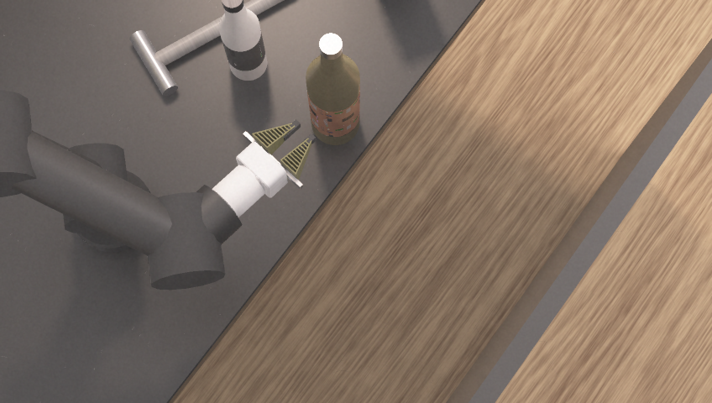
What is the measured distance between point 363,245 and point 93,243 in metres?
0.888

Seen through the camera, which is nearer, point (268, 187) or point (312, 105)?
point (268, 187)

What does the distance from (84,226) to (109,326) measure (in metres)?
0.179

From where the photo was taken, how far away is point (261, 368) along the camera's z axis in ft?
7.607

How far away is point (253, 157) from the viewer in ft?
4.611

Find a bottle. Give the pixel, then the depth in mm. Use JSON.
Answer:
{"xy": [243, 40], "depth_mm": 1567}

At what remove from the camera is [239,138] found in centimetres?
168.1

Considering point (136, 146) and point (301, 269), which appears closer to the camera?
point (136, 146)

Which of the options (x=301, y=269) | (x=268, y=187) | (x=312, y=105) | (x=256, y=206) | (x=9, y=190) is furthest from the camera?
(x=301, y=269)

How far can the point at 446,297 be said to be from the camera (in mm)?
2359

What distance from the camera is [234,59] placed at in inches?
64.16

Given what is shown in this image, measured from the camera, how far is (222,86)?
1.704m

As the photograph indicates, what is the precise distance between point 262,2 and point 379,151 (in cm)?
78.7

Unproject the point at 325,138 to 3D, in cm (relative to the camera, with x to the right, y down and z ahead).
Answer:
(-4.7, -9.7, 165.4)

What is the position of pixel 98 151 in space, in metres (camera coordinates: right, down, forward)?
(-0.356, -0.069, 1.492)

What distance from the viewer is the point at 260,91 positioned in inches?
67.01

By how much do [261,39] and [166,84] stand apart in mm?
176

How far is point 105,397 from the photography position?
5.168 ft
